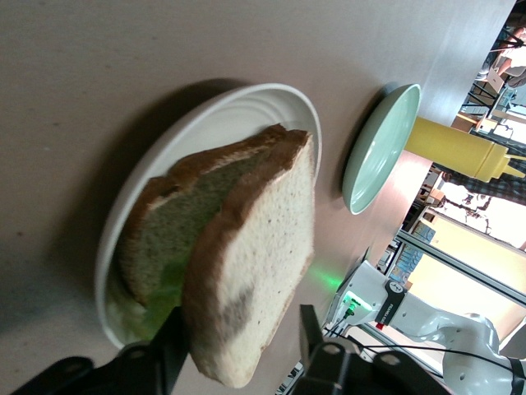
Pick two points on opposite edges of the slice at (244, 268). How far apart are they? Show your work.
Real size ~ 13.8 cm
Edges: (197, 365), (310, 135)
Size in pixels = sqrt((310 - 197)**2 + (365 - 135)**2) = 256 px
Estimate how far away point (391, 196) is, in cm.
85.8
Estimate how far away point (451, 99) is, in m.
0.925
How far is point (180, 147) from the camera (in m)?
0.174
